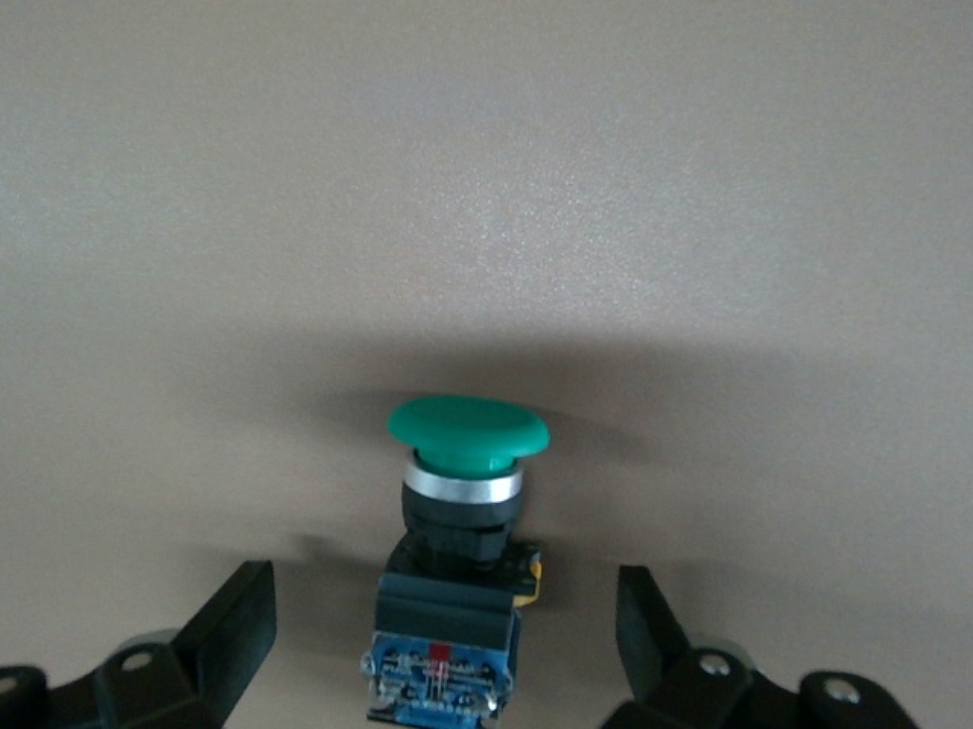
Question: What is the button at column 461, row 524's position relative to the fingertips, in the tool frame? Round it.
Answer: Right 0.00 meters; up 0.03 meters; back 0.02 meters.

